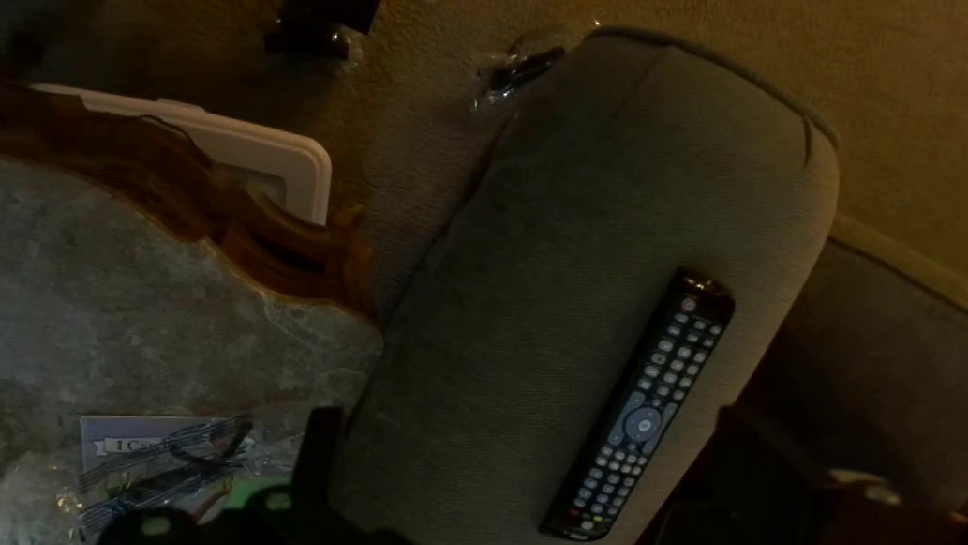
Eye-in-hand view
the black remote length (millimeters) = 206
